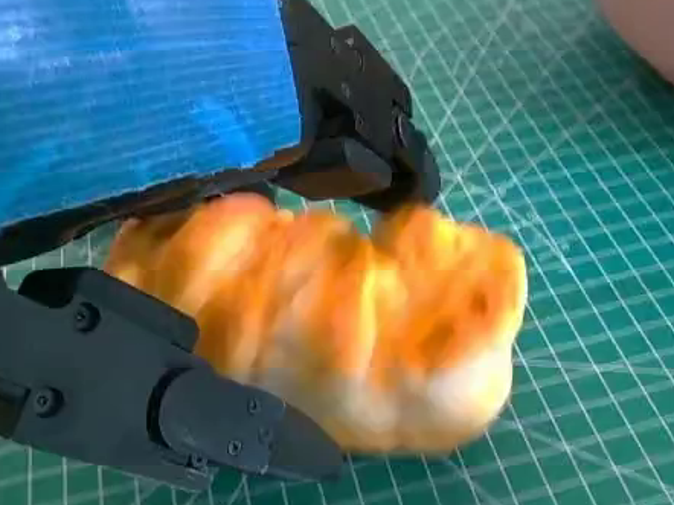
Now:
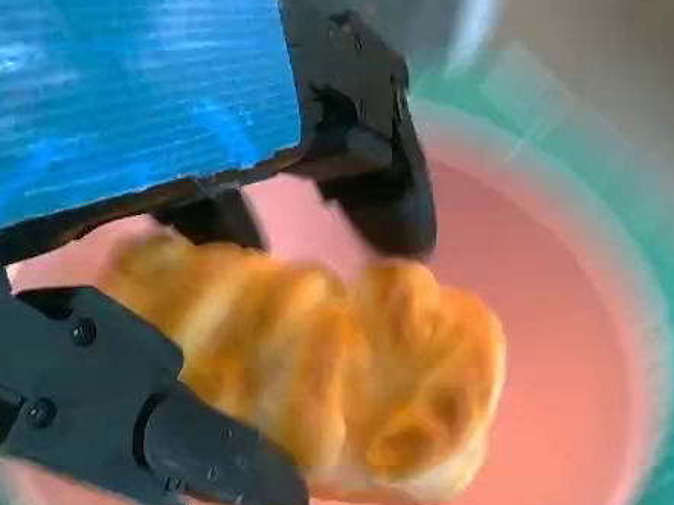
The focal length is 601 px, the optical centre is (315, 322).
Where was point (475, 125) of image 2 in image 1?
out of view
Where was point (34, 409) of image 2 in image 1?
on the gripper
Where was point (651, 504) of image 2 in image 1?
out of view
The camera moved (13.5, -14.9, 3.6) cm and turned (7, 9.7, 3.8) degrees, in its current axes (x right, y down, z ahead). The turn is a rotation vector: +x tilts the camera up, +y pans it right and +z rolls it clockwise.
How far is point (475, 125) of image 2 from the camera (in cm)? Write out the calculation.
Match in image 1: out of view, so can't triangulate
Depth ≈ 42.9 cm
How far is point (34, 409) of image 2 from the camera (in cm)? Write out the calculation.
Match in image 1: it moves with the camera, so can't triangulate
Depth ≈ 7.6 cm
